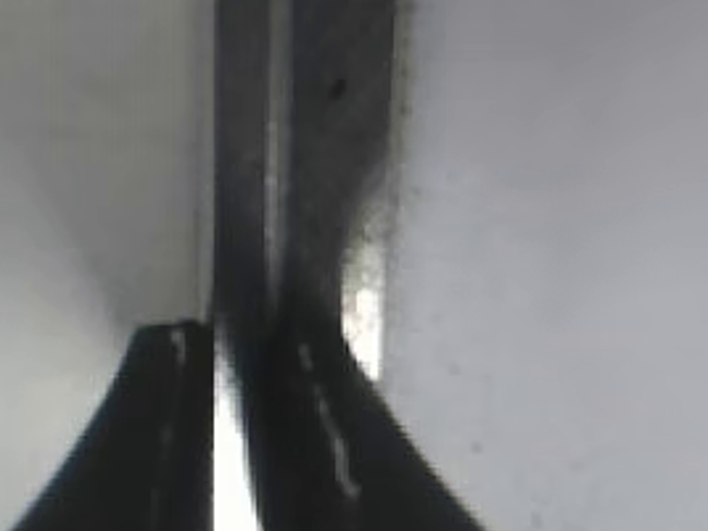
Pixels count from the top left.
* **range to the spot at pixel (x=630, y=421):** 142 millimeters
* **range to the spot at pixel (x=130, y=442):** 97 millimeters
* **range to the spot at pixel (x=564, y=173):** 126 millimeters
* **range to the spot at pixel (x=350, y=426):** 100 millimeters
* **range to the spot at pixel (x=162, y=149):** 121 millimeters
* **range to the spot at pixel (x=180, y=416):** 101 millimeters
